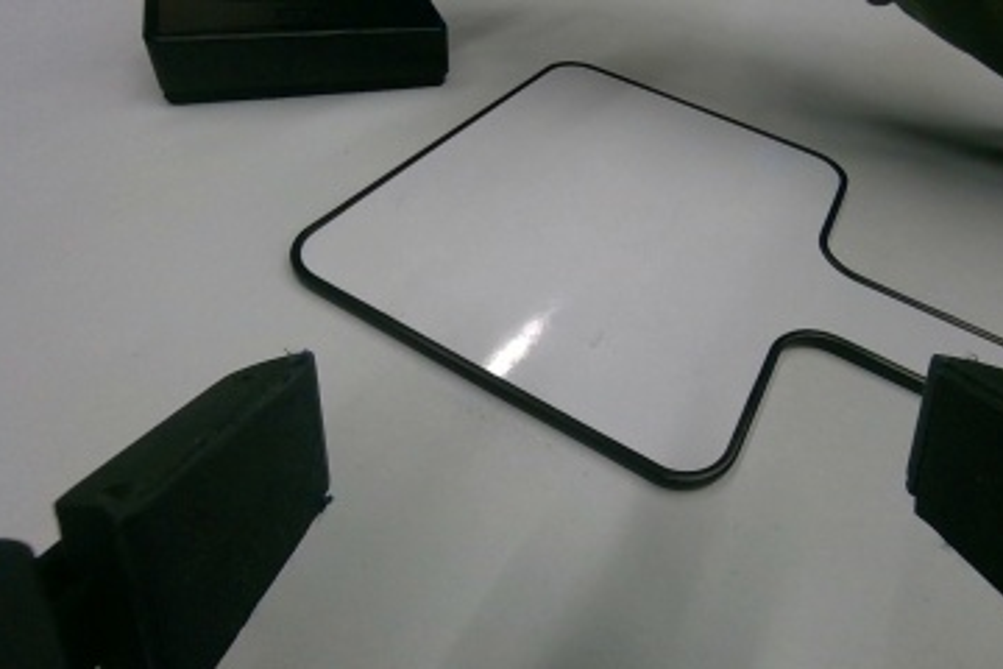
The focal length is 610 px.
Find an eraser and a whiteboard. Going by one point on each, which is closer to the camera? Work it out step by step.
Eraser: at (299, 45), depth ≈ 26.1 cm
Whiteboard: at (586, 266), depth ≈ 22.1 cm
Compare the depths: 22.1 < 26.1
Answer: whiteboard
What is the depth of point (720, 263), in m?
0.23
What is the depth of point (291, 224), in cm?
22.1
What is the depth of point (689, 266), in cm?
22.8
